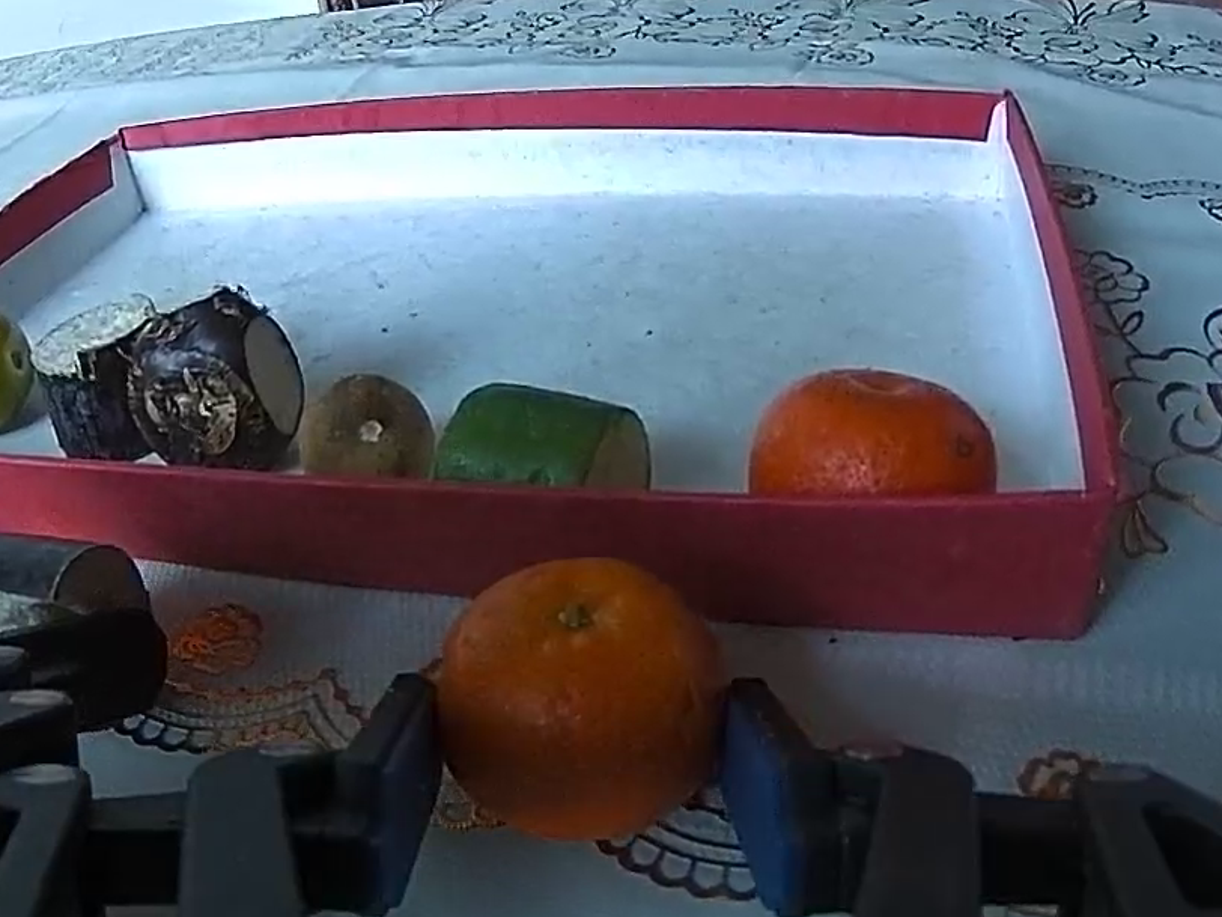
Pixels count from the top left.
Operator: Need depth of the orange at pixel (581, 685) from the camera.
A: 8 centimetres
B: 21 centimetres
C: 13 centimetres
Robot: C: 13 centimetres
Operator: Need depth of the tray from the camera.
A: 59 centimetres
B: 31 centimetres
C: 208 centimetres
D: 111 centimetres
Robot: B: 31 centimetres
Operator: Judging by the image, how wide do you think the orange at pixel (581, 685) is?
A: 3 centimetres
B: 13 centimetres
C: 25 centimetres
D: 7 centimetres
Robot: A: 3 centimetres
